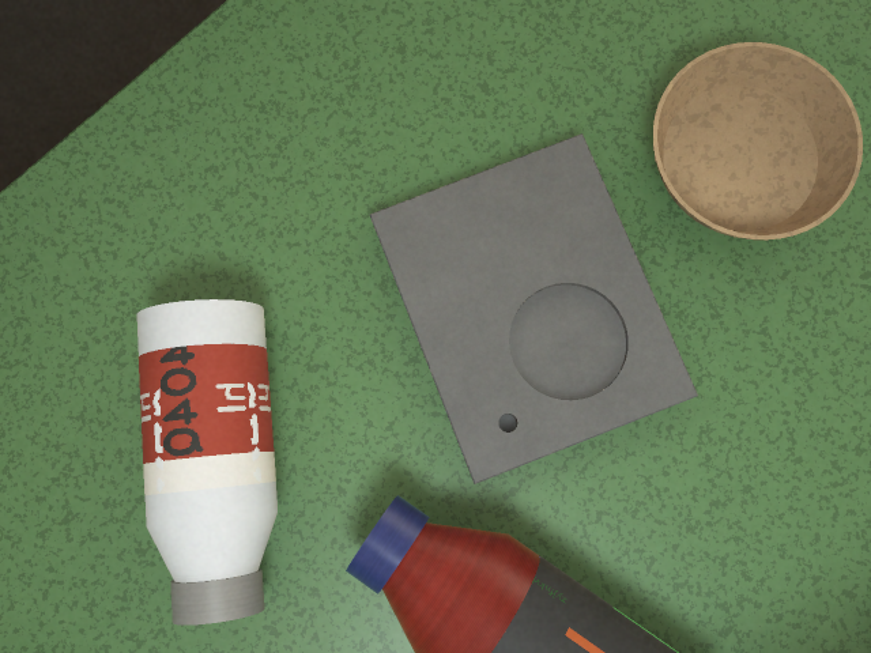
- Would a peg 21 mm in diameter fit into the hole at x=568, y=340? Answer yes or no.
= yes
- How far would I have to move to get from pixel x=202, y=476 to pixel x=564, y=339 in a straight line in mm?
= 136
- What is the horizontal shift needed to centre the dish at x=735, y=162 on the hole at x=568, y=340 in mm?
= 98
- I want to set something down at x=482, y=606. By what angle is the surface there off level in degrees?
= 10
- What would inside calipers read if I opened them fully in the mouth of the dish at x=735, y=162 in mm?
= 72
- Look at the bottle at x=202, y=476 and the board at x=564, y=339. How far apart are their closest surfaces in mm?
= 49
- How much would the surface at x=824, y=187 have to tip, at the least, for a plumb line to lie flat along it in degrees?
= 22
